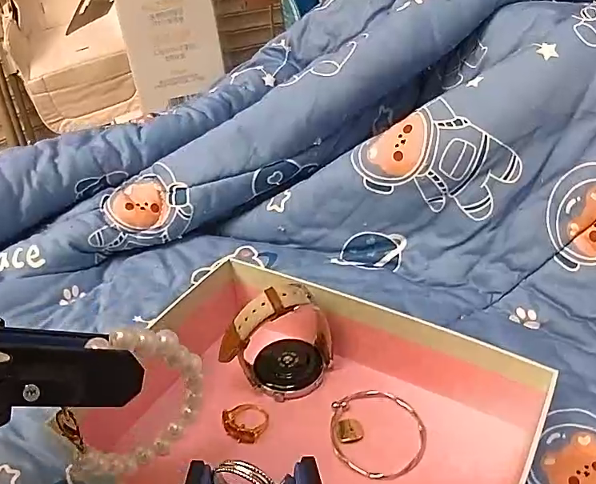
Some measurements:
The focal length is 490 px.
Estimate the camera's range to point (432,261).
33.9 cm

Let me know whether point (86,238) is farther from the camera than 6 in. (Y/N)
Y

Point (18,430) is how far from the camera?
23.8 cm

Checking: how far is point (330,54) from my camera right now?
36.0 cm

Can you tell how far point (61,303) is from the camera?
32.9 cm

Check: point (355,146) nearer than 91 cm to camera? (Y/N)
Y

